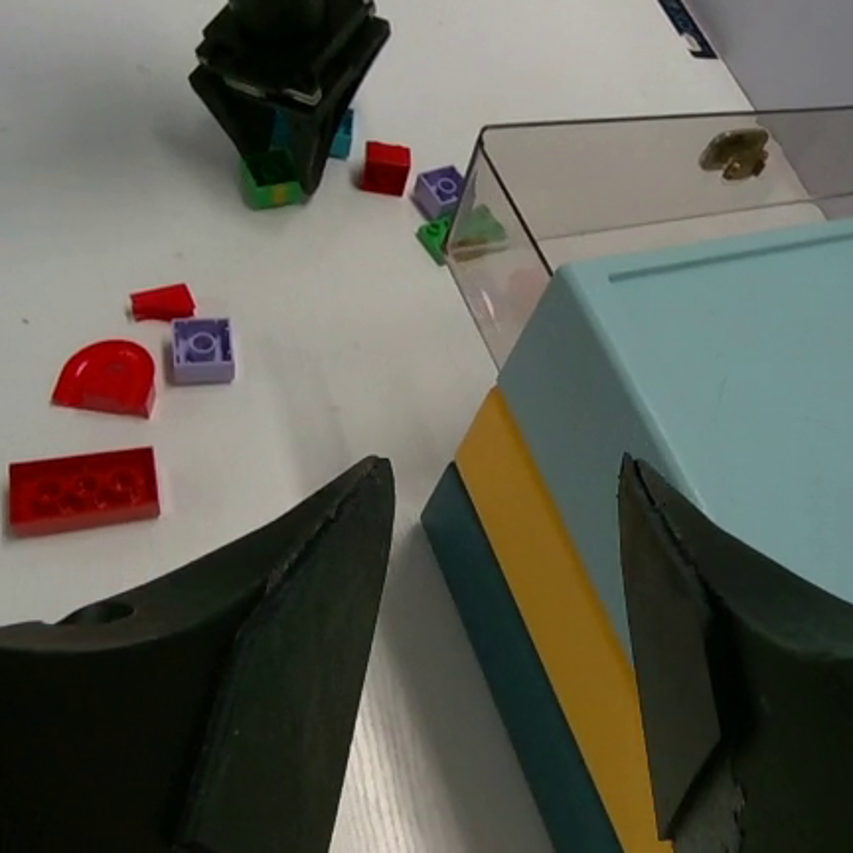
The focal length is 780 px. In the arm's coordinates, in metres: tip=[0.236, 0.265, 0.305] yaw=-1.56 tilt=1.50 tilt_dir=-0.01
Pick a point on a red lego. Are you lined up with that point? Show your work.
Red lego: pixel (99, 488)
Going straight down, the gripper lands at: (322, 743)
Offset right in the image: about -0.129 m
Offset up in the image: about 0.104 m
Image right, in the arm's axes = (cos(yaw), sin(yaw)) = (cos(-1.56), sin(-1.56)) = (0.011, -1.000)
Image up, in the arm's axes = (-sin(yaw), cos(yaw)) = (1.000, 0.011)
Move = offset right * image right + offset up * image up = -0.129 * (0.011, -1.000) + 0.104 * (1.000, 0.011) = (0.103, 0.130) m
Goal = tip + move = (0.236, 0.265) + (0.103, 0.130) = (0.339, 0.395) m
Length of the move = sqrt(0.103^2 + 0.130^2) = 0.166 m
Lined up (within 0.02 m)? 0.166 >= 0.02, so no
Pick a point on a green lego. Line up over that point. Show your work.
Green lego: pixel (271, 186)
Going straight down, the gripper lands at: (322, 743)
Offset right in the image: about -0.091 m
Offset up in the image: about 0.331 m
Image right, in the arm's axes = (cos(yaw), sin(yaw)) = (cos(-1.56), sin(-1.56)) = (0.011, -1.000)
Image up, in the arm's axes = (-sin(yaw), cos(yaw)) = (1.000, 0.011)
Move = offset right * image right + offset up * image up = -0.091 * (0.011, -1.000) + 0.331 * (1.000, 0.011) = (0.330, 0.095) m
Goal = tip + move = (0.236, 0.265) + (0.330, 0.095) = (0.566, 0.360) m
Length of the move = sqrt(0.330^2 + 0.095^2) = 0.343 m
Lined up before the move (within 0.02 m)? 0.343 >= 0.02, so no
